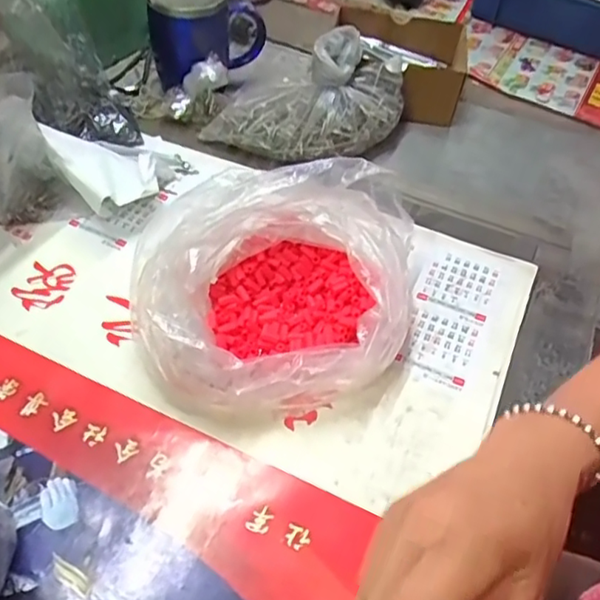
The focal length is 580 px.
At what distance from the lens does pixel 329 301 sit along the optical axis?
19.41 inches

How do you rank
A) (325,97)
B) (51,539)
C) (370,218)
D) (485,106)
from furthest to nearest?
(485,106), (325,97), (370,218), (51,539)

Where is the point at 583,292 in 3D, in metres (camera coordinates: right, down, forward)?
(0.262, -0.006, 0.537)

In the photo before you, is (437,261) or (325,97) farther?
(325,97)

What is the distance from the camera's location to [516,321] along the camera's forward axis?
1.662ft

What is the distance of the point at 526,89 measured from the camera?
73.4cm

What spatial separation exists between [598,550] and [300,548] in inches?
7.85

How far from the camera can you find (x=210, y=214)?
1.496 ft

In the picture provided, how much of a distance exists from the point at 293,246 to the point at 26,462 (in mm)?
266

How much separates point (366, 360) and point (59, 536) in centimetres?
24.2

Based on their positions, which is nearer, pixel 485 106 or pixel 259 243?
pixel 259 243

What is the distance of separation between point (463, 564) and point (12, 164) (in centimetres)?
50.3

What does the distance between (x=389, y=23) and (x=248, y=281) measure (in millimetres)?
408

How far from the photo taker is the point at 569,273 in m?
0.551

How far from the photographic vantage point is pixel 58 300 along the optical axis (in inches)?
19.53

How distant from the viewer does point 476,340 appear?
0.498 meters

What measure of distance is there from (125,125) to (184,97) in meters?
0.070

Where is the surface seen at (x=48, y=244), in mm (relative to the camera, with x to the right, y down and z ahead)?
(-231, -51, 533)

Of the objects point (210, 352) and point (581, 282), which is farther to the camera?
point (581, 282)

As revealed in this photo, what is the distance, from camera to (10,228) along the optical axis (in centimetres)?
54.2

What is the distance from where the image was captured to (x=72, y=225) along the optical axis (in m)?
0.547

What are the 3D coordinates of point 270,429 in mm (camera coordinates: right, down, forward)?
(-23, 98, 439)

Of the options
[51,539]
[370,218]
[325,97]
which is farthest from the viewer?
[325,97]
